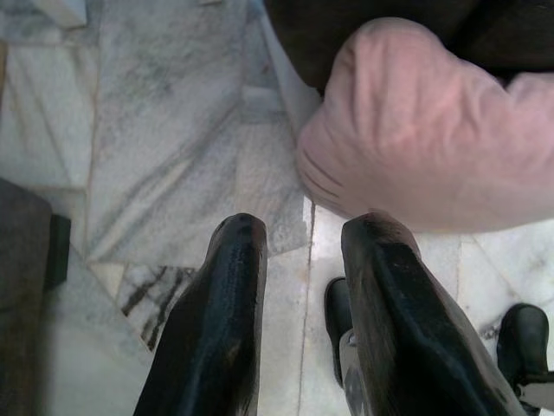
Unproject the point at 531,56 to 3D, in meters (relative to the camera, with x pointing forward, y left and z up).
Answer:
(0.343, -0.249, 0.147)

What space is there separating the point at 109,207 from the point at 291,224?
0.354 metres

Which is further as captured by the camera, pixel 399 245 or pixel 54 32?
pixel 54 32

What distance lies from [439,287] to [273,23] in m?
0.394

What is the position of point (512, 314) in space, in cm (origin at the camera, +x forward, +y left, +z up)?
(59.4, -40.1, -18.7)

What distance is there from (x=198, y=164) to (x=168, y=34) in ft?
0.895

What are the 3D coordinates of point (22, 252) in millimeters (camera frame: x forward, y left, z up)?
(528, 393, -72)

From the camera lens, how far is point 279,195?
2.114ft

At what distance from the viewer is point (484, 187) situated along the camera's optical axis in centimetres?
37.8

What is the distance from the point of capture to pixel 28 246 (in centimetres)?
54.2

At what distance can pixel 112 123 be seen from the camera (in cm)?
68.8

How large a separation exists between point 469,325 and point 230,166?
2.017ft

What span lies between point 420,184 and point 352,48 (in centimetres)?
16.5

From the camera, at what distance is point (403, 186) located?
0.403 metres

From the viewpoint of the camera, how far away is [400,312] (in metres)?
0.060

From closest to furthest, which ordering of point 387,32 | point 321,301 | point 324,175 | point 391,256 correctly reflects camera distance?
point 391,256 → point 387,32 → point 324,175 → point 321,301

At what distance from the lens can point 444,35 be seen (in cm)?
35.0

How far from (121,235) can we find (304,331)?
387mm

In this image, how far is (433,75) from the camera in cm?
32.8

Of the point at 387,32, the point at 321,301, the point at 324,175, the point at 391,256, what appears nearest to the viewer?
the point at 391,256

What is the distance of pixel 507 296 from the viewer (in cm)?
60.8

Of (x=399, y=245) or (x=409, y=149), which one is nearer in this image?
(x=399, y=245)

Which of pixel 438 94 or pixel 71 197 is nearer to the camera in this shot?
pixel 438 94
